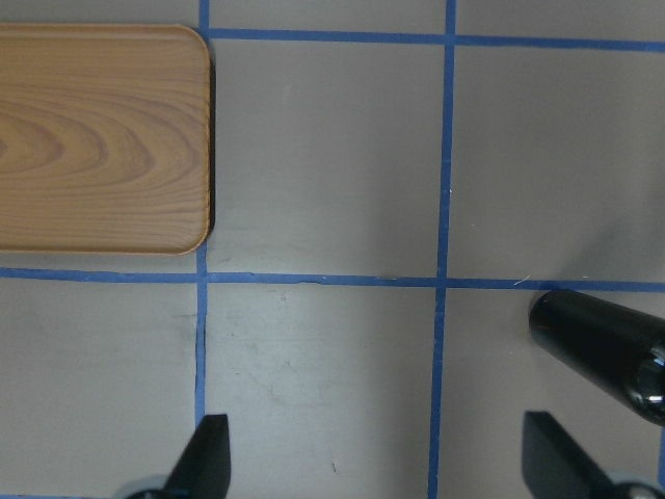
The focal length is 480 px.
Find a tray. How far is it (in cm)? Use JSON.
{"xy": [92, 134], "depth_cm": 47.3}
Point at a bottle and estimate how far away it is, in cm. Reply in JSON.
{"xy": [597, 348], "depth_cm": 36.0}
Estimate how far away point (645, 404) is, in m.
0.322
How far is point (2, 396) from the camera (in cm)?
49.0
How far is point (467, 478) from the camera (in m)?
0.498
